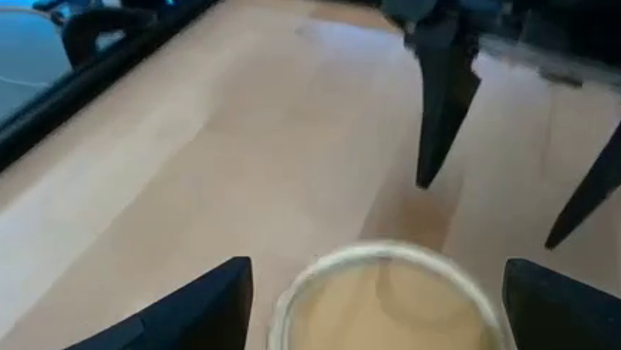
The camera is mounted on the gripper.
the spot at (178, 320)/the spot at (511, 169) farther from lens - the spot at (511, 169)
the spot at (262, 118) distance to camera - 35.6 centimeters
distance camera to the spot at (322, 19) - 46.7 centimeters
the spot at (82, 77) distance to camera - 37.7 centimeters
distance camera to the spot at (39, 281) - 25.6 centimeters
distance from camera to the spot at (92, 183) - 31.0 centimeters
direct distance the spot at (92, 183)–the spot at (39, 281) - 7.6 centimeters
